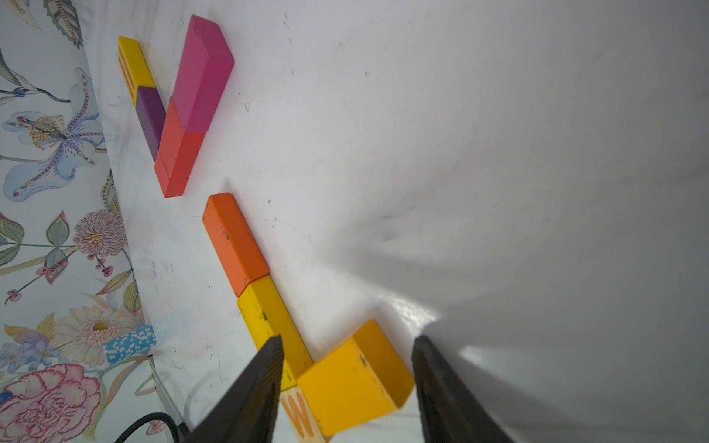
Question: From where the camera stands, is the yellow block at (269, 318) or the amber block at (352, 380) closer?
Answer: amber block

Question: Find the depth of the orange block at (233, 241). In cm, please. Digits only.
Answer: 15.2

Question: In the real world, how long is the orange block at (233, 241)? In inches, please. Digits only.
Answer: 2.3

